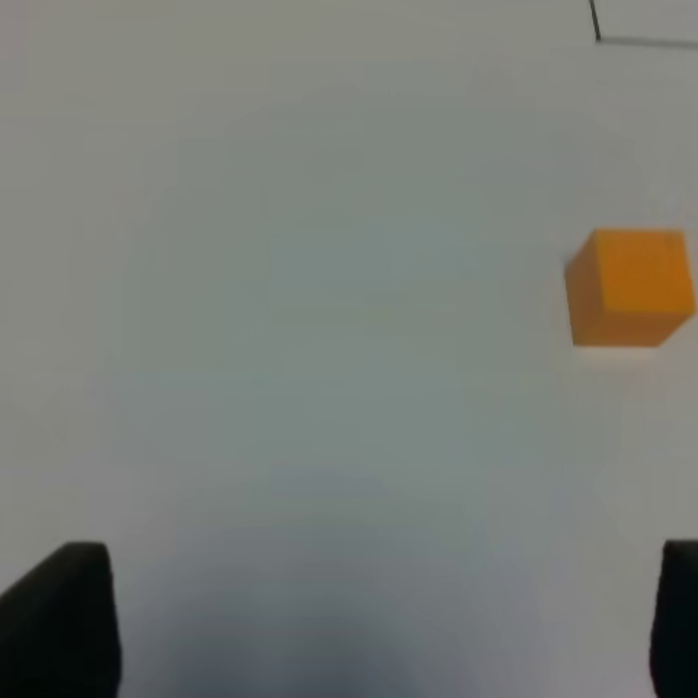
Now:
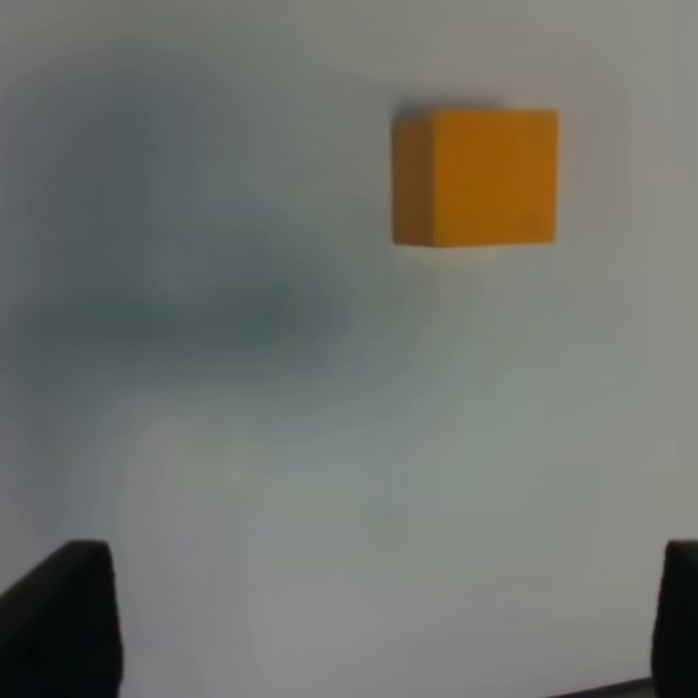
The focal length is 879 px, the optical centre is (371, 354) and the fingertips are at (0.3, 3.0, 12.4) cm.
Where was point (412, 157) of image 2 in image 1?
[581, 274]
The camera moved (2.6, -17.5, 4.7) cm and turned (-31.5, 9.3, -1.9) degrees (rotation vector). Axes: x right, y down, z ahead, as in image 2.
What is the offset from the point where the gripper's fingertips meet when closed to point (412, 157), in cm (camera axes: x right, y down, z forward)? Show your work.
Same point in image 1: (581, 274)
Lens distortion: small
With the camera's turn undone = (581, 274) rotated by (31.5, -9.3, 1.9) degrees = (474, -283)
Shift in y = -283 - 157 = -440 px
Pixels from centre = -283 - 354 = -637 px
Depth = (focal length · move down - pixels from centre · move ahead) / shift = (879 · (-17.5) - (-637) · 4.7) / (-440) = (-15382.5 - (-2993.9)) / (-440) = -12388.6 / (-440) = 28.2 cm
Right of the camera = (x - centre x) · depth / focal length = (412 - 371) · 28.2 / 879 = 1.3 cm
Down from the camera = (y - centre y) · depth / focal length = (157 - 354) · 28.2 / 879 = -6.3 cm
Offset = (right, down, depth) - fingertips = (1.3, -6.3, 28.2) - (0.3, 3.0, 12.4) = (1.0, -9.3, 15.8) cm
Would the fingertips close on that exact spot? no
